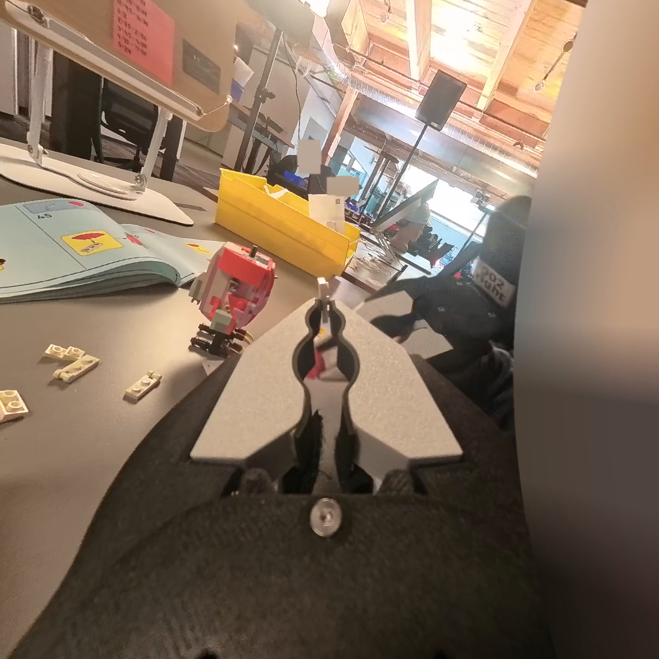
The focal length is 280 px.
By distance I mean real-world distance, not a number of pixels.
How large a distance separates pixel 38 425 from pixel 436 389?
0.18 meters

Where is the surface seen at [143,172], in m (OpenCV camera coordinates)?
(-0.329, -0.278, 0.490)

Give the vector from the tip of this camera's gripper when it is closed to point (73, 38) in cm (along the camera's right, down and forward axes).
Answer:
(-28.4, -30.7, 15.4)

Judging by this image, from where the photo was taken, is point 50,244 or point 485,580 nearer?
point 485,580

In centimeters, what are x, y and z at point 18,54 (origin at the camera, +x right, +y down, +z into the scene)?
(-305.5, -270.1, 271.5)

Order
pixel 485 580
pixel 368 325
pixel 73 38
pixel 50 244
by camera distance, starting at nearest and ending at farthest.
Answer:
pixel 485 580, pixel 368 325, pixel 50 244, pixel 73 38

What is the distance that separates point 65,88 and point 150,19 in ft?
8.84

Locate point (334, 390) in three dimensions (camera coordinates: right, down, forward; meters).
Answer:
(0.005, 0.059, 0.270)

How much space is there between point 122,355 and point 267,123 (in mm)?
2883

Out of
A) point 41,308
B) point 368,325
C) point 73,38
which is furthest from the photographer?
point 73,38

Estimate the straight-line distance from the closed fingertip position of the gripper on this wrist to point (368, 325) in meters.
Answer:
0.05

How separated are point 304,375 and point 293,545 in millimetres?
62

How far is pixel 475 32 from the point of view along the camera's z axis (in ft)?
12.29

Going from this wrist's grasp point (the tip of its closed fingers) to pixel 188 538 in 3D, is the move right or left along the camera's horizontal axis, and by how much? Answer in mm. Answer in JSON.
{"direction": "left", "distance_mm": 24}

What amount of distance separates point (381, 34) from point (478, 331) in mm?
6966

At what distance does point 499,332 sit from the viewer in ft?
0.72

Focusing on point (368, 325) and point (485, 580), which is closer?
point (485, 580)

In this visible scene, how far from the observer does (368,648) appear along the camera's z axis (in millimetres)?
37

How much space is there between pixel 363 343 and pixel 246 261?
0.13 meters

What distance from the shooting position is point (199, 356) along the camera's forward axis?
0.22 meters

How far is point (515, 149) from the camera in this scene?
15.738 feet

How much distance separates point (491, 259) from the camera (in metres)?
0.21

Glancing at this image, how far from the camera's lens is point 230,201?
54.1cm

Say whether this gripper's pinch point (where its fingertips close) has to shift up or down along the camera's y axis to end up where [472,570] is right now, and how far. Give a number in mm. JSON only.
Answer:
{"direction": "down", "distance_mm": 54}

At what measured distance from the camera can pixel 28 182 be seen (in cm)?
33.0

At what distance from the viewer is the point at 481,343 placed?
0.701ft
